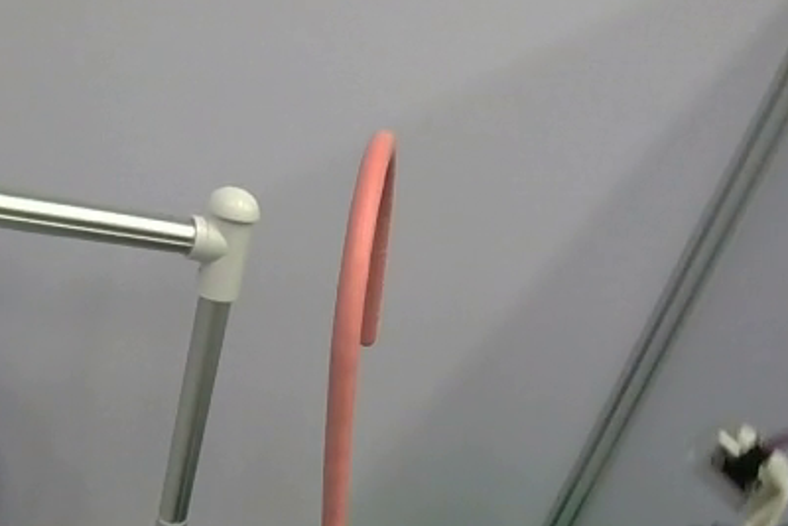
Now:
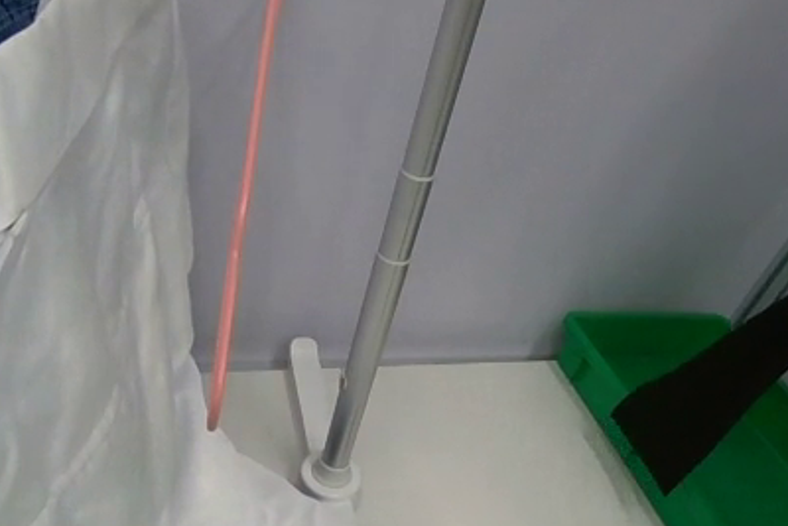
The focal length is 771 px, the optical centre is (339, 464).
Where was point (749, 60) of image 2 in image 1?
[483, 391]
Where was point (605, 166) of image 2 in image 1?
[378, 471]
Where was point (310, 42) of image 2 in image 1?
[103, 391]
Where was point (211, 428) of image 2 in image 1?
out of view
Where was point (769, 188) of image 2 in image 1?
[523, 481]
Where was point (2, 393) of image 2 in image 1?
out of view
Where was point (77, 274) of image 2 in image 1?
out of view
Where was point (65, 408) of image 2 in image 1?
out of view
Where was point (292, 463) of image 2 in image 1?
out of view
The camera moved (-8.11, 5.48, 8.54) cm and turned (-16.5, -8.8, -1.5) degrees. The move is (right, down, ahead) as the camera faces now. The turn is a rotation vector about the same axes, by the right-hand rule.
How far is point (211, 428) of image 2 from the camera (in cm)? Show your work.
Match in image 1: out of view, so can't triangulate
Depth by eye ≈ 56.9 cm
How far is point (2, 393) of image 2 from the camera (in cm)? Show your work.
Match in image 1: out of view, so can't triangulate
Depth by eye ≈ 25.9 cm
